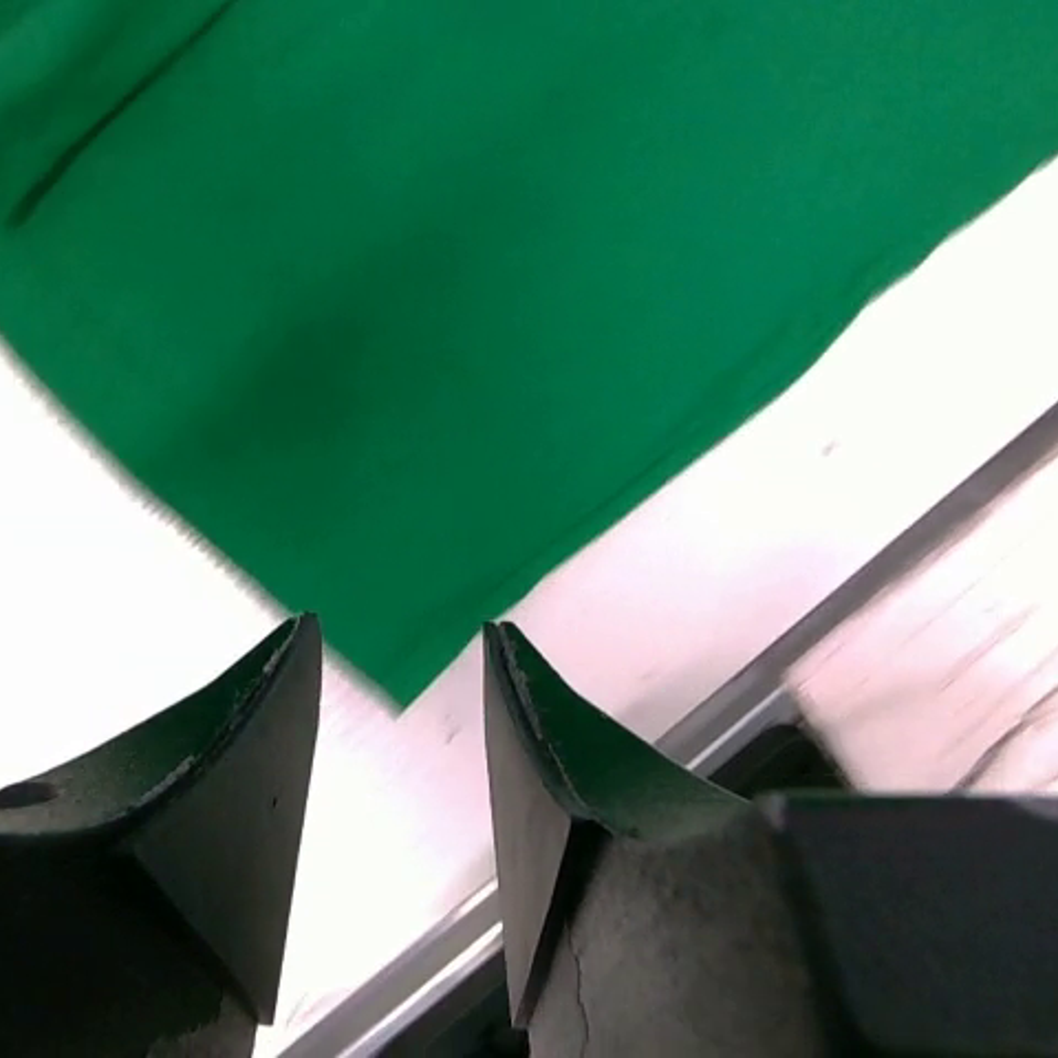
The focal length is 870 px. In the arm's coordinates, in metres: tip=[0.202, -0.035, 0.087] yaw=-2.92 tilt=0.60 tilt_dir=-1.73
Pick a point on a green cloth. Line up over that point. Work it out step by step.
Green cloth: pixel (400, 281)
Where the gripper would land: (337, 503)
Offset right in the picture: about 0.017 m
Offset up in the picture: about 0.056 m
Picture right, in the arm's axes = (cos(yaw), sin(yaw)) = (cos(-2.92), sin(-2.92)) = (-0.976, -0.220)
Picture up, in the arm's axes = (-sin(yaw), cos(yaw)) = (0.220, -0.976)
Move = offset right * picture right + offset up * picture up = 0.017 * (-0.976, -0.220) + 0.056 * (0.220, -0.976) = (-0.004, -0.058) m
New position = tip + move = (0.202, -0.035) + (-0.004, -0.058) = (0.198, -0.093) m
Distance to move = sqrt((-0.004)^2 + (-0.058)^2) = 0.058 m
Lined up already (within 0.02 m)? 0.058 >= 0.02, so no
